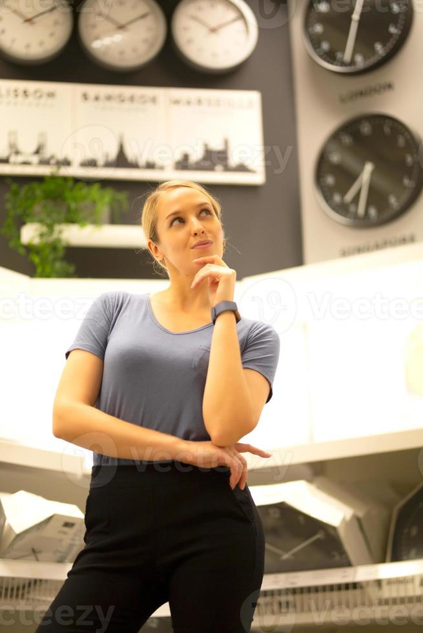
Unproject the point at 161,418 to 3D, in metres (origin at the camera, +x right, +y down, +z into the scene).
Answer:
(-0.07, 0.15, 1.08)

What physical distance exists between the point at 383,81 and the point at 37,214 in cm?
143

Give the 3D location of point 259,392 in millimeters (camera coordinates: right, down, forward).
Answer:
(74, 117, 1134)

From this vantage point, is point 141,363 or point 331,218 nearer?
point 141,363

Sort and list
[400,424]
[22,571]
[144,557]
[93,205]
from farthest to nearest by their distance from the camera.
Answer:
1. [93,205]
2. [400,424]
3. [22,571]
4. [144,557]

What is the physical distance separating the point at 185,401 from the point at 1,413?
107 cm

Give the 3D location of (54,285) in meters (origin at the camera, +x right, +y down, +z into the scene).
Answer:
(-0.46, -0.09, 2.16)

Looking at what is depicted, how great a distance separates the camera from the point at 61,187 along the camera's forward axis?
269 cm

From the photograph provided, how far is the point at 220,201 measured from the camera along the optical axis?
2941 mm

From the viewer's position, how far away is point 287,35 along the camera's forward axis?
316cm

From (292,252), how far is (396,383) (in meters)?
1.02

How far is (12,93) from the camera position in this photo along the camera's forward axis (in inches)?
113

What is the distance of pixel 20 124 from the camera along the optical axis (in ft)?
9.34

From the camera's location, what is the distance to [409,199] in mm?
2705

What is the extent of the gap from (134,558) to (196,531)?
91 mm

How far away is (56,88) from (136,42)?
38 centimetres

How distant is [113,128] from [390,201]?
1113 mm

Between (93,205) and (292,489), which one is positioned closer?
(292,489)

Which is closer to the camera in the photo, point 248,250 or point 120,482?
point 120,482

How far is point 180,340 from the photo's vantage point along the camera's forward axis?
1134mm

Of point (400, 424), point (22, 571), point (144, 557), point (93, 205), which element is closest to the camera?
point (144, 557)

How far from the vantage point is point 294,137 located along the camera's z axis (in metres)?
3.08

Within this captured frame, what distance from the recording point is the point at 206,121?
2990 millimetres
